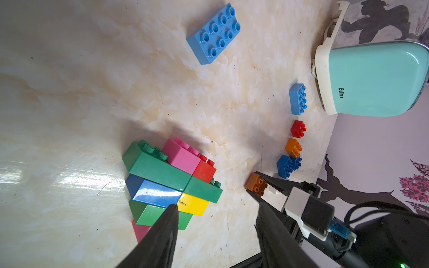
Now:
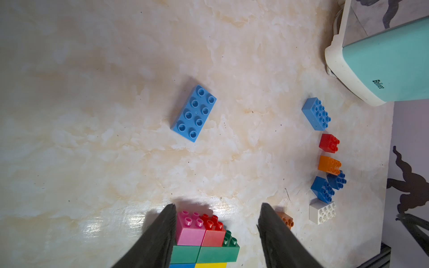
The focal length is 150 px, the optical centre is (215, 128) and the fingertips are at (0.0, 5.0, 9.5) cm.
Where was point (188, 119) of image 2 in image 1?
[213, 32]
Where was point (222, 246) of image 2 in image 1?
[209, 183]
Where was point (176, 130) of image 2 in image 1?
[197, 40]
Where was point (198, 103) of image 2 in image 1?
[226, 22]
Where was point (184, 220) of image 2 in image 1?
[181, 143]
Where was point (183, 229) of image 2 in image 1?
[181, 149]
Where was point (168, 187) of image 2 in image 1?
[167, 105]
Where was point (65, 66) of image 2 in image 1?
out of view
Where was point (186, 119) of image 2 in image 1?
[211, 32]
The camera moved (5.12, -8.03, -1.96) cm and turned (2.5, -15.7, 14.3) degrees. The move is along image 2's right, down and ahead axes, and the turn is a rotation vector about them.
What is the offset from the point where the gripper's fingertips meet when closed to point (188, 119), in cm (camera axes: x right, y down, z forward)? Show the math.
Same point in image 1: (213, 32)
Lens distortion: small
With the camera's turn undone = (213, 32) rotated by (-2.5, 15.7, -14.3) degrees = (231, 38)
Parallax in y = 38 − 119 = -81 px
Pixels from centre = 38 − 128 = -90 px
Depth = (focal length × move down − pixels from centre × move ahead) / parallax = (150 × (-8.03) − (-90) × (-1.96)) / (-81) = (-1204.5 − 176.4) / (-81) = -1380.9 / (-81) = 17.0 cm
Right of the camera = (x − centre x) × depth / focal length = (188 − 215) × 17.0 / 150 = -3.1 cm
Down from the camera = (y − centre y) × depth / focal length = (119 − 128) × 17.0 / 150 = -1.0 cm
From the fingertips = (right, down, depth) − fingertips = (-3.1, -1.0, 17.0) − (0.0, 5.0, 9.5) = (-3.1, -6.0, 7.5) cm
Between the fingers? no
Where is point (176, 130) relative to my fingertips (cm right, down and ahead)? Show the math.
Same point in image 1: (197, 40)
Lens distortion: small
With the camera's turn undone = (197, 40) rotated by (-2.5, 15.7, -14.3) degrees = (218, 52)
Parallax in y = 52 − 130 = -78 px
Pixels from centre = 52 − 128 = -76 px
Depth = (focal length × move down − pixels from centre × move ahead) / parallax = (150 × (-8.03) − (-76) × (-1.96)) / (-78) = (-1204.5 − 148.96) / (-78) = -1353.46 / (-78) = 17.4 cm
Right of the camera = (x − centre x) × depth / focal length = (176 − 215) × 17.4 / 150 = -4.5 cm
Down from the camera = (y − centre y) × depth / focal length = (130 − 128) × 17.4 / 150 = 0.2 cm
From the fingertips = (right, down, depth) − fingertips = (-4.5, 0.2, 17.4) − (0.0, 5.0, 9.5) = (-4.5, -4.8, 7.9) cm
Between the fingers? no
